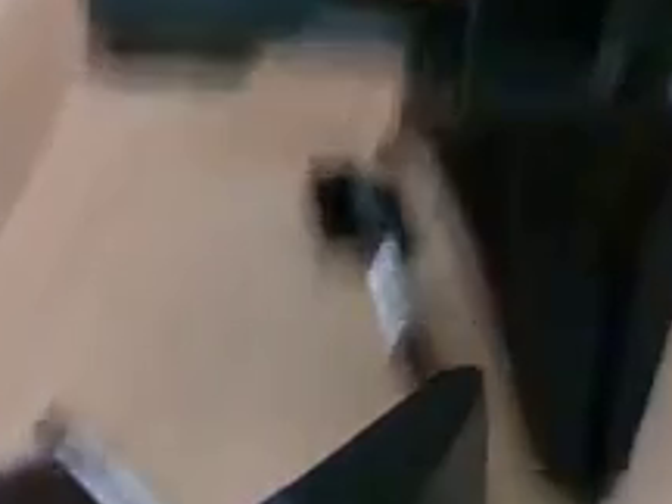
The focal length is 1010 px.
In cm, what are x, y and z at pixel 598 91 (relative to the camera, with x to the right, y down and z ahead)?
(4.5, -2.8, 16.8)

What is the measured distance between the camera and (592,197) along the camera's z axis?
17.5 cm

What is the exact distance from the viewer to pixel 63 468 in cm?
19.0

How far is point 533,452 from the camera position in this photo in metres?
0.191

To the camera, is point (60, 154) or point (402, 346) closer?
point (402, 346)

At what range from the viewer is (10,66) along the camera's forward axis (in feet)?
0.839

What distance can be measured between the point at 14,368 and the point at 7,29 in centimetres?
9.7

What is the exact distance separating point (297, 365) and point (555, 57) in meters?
0.082

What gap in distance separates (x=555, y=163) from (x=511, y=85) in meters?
0.016

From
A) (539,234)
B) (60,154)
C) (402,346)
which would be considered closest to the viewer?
(539,234)

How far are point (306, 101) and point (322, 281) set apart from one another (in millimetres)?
56

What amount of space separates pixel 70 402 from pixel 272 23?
86 millimetres

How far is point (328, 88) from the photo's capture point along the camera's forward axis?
260 millimetres

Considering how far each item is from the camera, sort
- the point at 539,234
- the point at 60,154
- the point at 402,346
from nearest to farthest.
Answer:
1. the point at 539,234
2. the point at 402,346
3. the point at 60,154

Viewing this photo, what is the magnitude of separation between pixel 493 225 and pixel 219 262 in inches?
2.64

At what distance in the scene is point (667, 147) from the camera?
0.173 m

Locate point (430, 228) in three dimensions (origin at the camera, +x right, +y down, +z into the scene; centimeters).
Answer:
(2.3, -0.5, 23.4)

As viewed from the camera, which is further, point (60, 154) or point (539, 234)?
point (60, 154)

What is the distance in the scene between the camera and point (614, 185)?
0.175m

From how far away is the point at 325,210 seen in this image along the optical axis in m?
0.234

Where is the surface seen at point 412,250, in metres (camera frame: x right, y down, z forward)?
(0.018, 0.000, 0.229)

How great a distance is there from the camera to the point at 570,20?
167 mm
